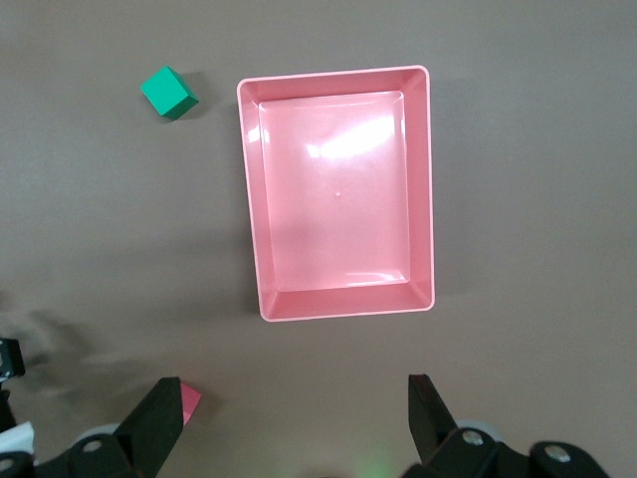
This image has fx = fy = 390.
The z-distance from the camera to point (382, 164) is 23.3 in.
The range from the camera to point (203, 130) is 22.9 in.
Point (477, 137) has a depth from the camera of 22.9 in.
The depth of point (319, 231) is 24.1 in.
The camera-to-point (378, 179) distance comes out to 23.4 in.
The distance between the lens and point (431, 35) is 21.9 in.
